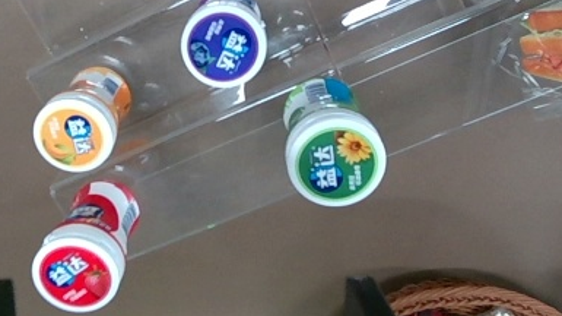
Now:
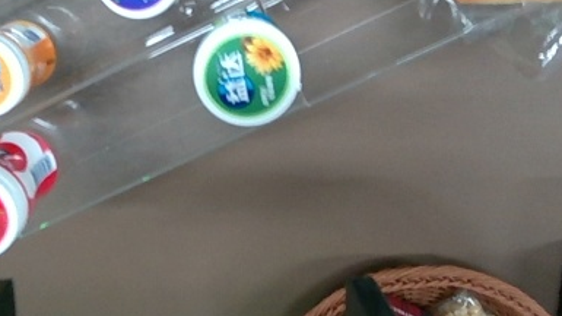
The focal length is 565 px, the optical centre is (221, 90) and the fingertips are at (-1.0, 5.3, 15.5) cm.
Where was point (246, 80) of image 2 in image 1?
[335, 168]
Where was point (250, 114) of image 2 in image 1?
[336, 197]
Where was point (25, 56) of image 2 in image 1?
[112, 113]
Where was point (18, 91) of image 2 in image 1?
[107, 148]
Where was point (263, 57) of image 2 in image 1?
[353, 149]
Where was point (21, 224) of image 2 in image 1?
[119, 279]
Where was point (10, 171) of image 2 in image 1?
[108, 233]
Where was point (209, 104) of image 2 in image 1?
[299, 186]
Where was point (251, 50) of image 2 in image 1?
[342, 143]
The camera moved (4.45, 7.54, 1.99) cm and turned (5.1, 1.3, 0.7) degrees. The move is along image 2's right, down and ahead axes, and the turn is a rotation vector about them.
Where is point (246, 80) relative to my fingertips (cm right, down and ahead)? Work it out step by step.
In image 1: (335, 168)
Lens distortion: small
Corrected for the turn = (335, 168) rotated by (-5.1, -1.3, -0.7) degrees = (325, 218)
Shift in y = 218 − 80 = 138 px
Pixels from centre = 218 − 90 = 128 px
Depth = (focal length × move down − pixels from centre × move ahead) ÷ shift = (565 × 7.54 − 128 × 1.99) ÷ 138 = (4260.1 − 254.72) ÷ 138 = 4005.38 ÷ 138 = 29.0 cm
Right of the camera = (x − centre x) × depth ÷ focal length = (246 − 221) × 29.0 ÷ 565 = 1.3 cm
Down from the camera = (y − centre y) × depth ÷ focal length = (80 − 90) × 29.0 ÷ 565 = -0.5 cm
Offset = (right, down, depth) − fingertips = (1.3, -0.5, 29.0) − (-1.0, 5.3, 15.5) = (2.3, -5.8, 13.5) cm
Is that point where the fingertips would close? no
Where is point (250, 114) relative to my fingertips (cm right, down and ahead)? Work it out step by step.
In image 1: (336, 197)
Lens distortion: small
Corrected for the turn = (336, 197) rotated by (-5.1, -1.3, -0.7) degrees = (327, 248)
Shift in y = 248 − 114 = 134 px
Pixels from centre = 248 − 90 = 158 px
Depth = (focal length × move down − pixels from centre × move ahead) ÷ shift = (565 × 7.54 − 158 × 1.99) ÷ 134 = (4260.1 − 314.42) ÷ 134 = 3945.68 ÷ 134 = 29.4 cm
Right of the camera = (x − centre x) × depth ÷ focal length = (250 − 221) × 29.4 ÷ 565 = 1.5 cm
Down from the camera = (y − centre y) × depth ÷ focal length = (114 − 90) × 29.4 ÷ 565 = 1.2 cm
Offset = (right, down, depth) − fingertips = (1.5, 1.2, 29.4) − (-1.0, 5.3, 15.5) = (2.5, -4.1, 13.9) cm
Is that point where the fingertips would close? no
